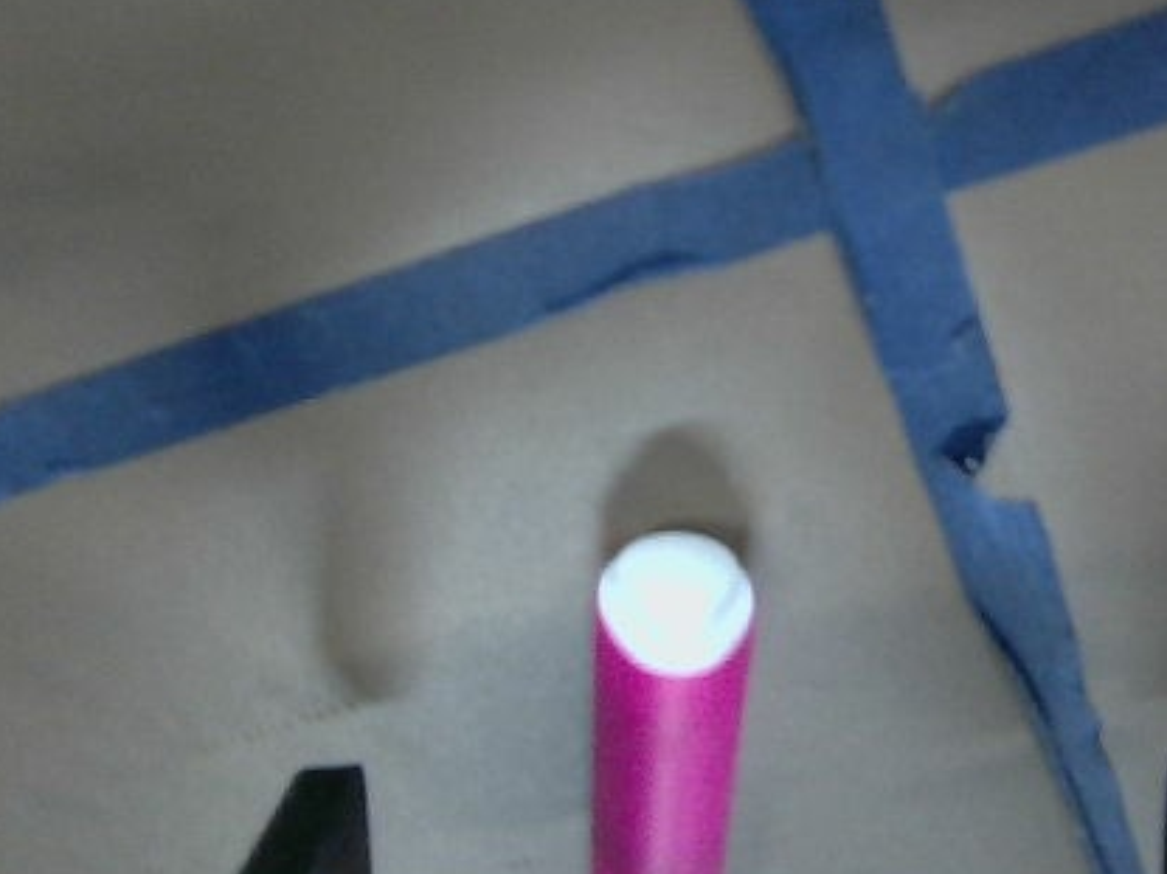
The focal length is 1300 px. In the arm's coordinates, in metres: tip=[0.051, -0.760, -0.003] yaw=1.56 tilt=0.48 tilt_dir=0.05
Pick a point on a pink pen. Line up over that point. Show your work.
Pink pen: pixel (673, 599)
Where the gripper would land: (762, 800)
Offset right in the picture ≈ -0.012 m
Offset up in the picture ≈ 0.047 m
Picture right, in the arm's axes = (cos(yaw), sin(yaw)) = (cos(1.56), sin(1.56)) = (0.011, 1.000)
Picture up, in the arm's axes = (-sin(yaw), cos(yaw)) = (-1.000, 0.011)
Move = offset right × picture right + offset up × picture up = -0.012 × (0.011, 1.000) + 0.047 × (-1.000, 0.011) = (-0.047, -0.011) m
Target = tip + move = (0.051, -0.760) + (-0.047, -0.011) = (0.004, -0.771) m
Length of the move = √((-0.047)² + (-0.011)²) = 0.048 m
Lined up already (within 0.02 m)? 0.048 ≥ 0.02, so no
